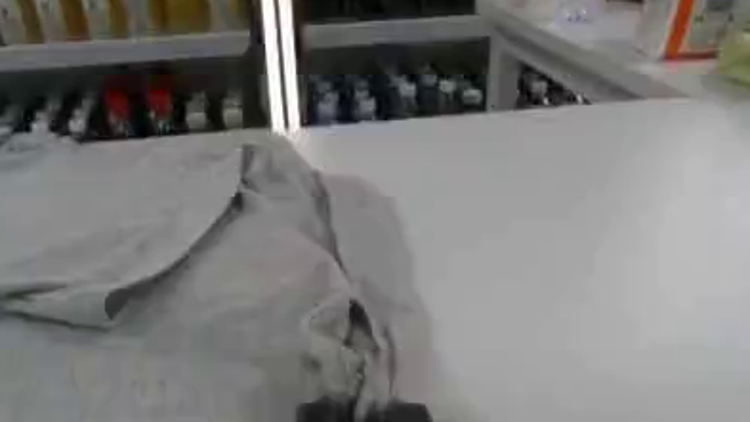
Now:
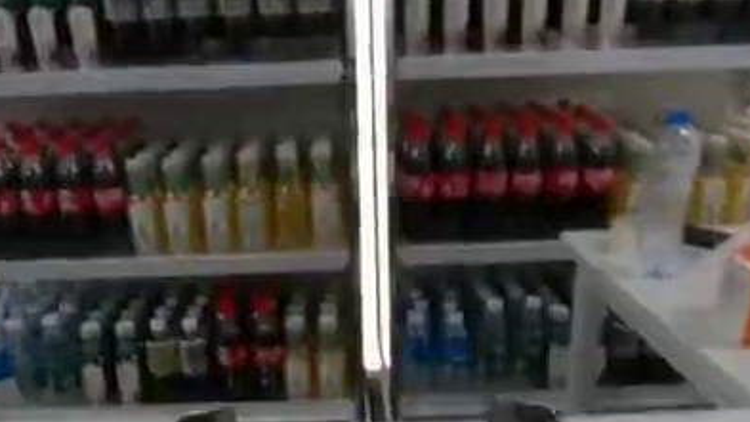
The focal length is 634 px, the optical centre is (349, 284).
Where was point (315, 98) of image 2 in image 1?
out of view
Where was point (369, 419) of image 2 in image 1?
hidden
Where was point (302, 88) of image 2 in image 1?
out of view
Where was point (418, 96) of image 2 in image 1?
out of view
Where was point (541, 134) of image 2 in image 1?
out of view
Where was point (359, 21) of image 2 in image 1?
out of view
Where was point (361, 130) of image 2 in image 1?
out of view
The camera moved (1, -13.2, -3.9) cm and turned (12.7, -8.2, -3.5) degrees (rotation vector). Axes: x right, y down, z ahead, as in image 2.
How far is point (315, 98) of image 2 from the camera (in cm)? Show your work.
In image 1: out of view, so can't triangulate
Depth ≈ 153.2 cm
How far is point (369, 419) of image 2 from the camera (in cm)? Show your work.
In image 1: hidden, so can't triangulate
Depth ≈ 129.8 cm
